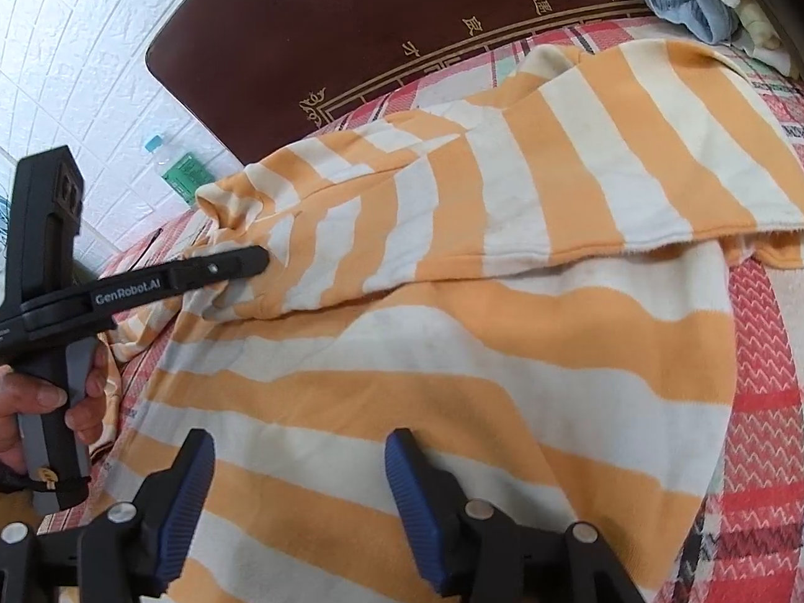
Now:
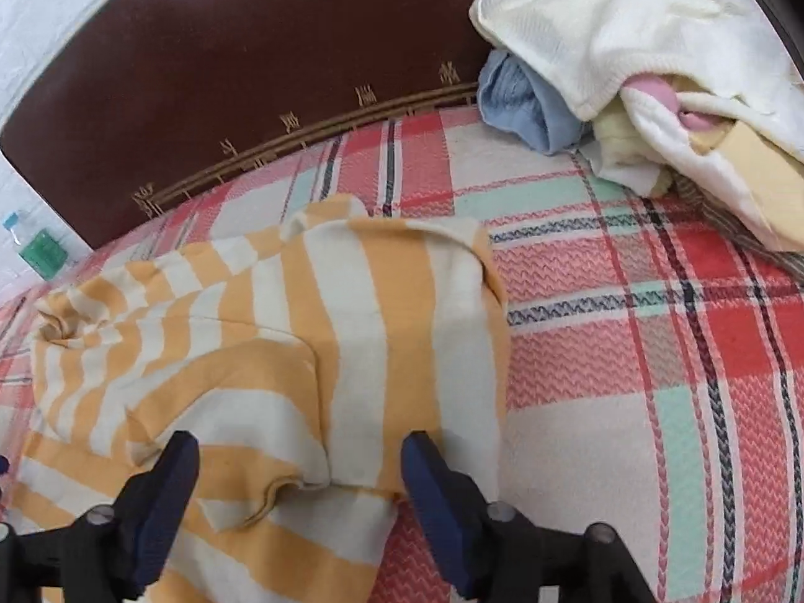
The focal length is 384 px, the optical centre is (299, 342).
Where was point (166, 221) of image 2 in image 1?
[346, 119]
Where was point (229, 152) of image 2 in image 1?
[412, 54]
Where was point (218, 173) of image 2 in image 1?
[397, 76]
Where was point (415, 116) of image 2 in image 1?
[589, 23]
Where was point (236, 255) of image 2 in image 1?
[457, 112]
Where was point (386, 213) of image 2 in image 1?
hidden
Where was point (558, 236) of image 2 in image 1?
out of view
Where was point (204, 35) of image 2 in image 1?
out of view
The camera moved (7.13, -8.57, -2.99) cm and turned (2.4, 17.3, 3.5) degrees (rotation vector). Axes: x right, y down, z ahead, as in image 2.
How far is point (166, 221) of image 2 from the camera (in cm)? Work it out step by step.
In image 1: (346, 119)
Lens distortion: too large to triangulate
Depth by eye ≈ 38.2 cm
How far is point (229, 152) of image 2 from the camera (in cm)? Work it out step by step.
In image 1: (412, 54)
Lens distortion: too large to triangulate
Depth by eye ≈ 34.8 cm
